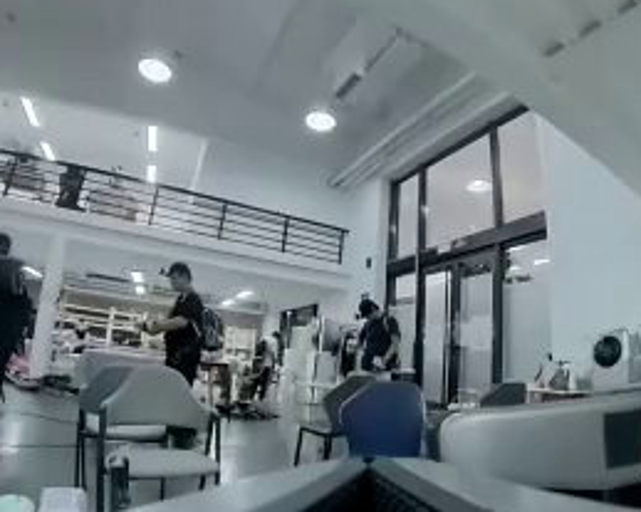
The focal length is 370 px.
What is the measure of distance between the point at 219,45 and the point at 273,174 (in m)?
2.77

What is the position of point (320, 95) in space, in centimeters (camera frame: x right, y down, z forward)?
(-3.8, -291.7, 652.0)

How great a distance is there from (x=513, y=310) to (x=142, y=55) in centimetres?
708.3

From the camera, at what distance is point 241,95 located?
22.973 feet

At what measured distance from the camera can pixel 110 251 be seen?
6.20 m

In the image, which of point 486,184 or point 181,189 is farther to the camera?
point 181,189

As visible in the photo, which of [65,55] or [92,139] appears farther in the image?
[92,139]

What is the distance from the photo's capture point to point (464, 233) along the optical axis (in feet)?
17.42

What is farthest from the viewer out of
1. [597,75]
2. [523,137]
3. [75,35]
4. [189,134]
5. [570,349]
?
[189,134]

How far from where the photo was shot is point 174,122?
6.75 metres

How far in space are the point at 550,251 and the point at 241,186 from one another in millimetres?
5741

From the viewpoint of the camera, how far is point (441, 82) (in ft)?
17.65

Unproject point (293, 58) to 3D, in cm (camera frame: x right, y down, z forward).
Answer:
(-49.6, -326.8, 583.1)

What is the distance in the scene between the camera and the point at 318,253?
7550 millimetres

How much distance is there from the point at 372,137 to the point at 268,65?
7.656 feet

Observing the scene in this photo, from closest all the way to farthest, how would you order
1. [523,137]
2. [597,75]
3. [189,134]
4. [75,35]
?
[597,75] → [523,137] → [75,35] → [189,134]

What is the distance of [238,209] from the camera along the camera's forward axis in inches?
281.71

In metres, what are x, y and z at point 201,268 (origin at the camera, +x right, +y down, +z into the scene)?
(-2.202, 0.218, 6.840)

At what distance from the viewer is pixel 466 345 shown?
4.84 m

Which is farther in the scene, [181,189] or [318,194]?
[318,194]

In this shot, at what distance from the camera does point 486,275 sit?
4.78 metres

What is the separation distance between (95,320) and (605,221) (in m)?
8.86

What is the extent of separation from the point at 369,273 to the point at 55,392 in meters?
5.32
